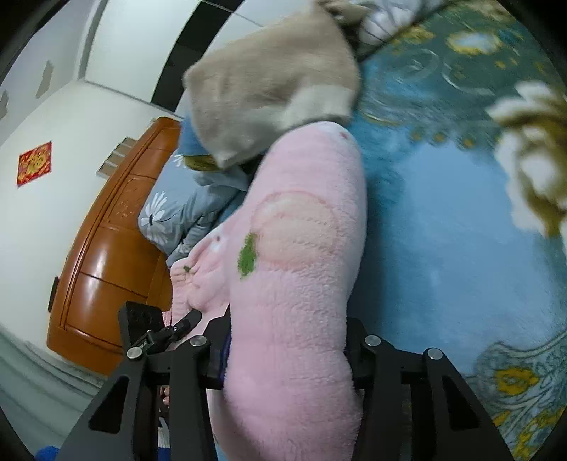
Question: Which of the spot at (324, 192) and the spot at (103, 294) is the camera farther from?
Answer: spot at (103, 294)

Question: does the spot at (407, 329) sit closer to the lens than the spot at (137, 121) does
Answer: Yep.

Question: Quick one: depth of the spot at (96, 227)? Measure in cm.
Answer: 81.6

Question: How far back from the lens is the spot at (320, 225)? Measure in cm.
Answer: 9.5

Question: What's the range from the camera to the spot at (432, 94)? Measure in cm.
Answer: 14.4

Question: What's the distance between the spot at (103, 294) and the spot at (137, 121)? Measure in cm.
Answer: 148.0

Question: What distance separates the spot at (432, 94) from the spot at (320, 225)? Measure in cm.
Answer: 20.6

